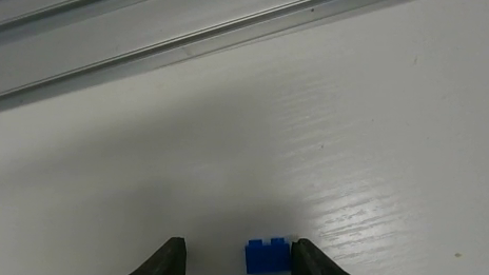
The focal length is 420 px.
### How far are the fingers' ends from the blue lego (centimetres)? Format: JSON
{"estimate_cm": 1.1}

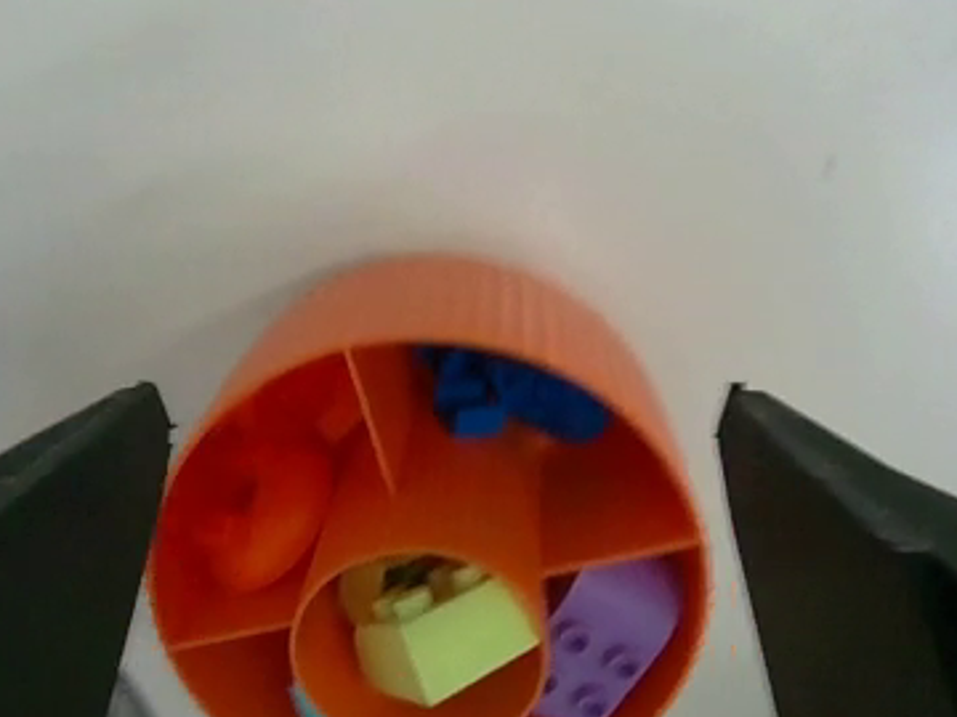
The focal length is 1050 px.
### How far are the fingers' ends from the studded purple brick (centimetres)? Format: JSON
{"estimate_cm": 15.1}

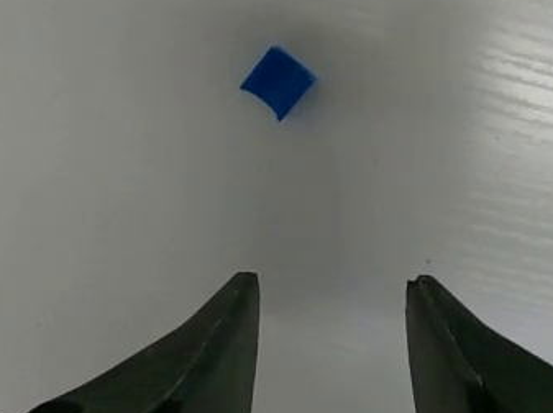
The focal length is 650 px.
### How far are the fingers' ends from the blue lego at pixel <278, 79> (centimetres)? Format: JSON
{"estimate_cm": 7.4}

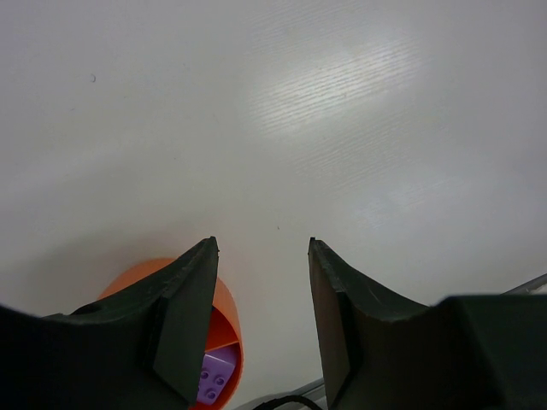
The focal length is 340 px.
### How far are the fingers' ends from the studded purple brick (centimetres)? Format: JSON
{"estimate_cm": 19.6}

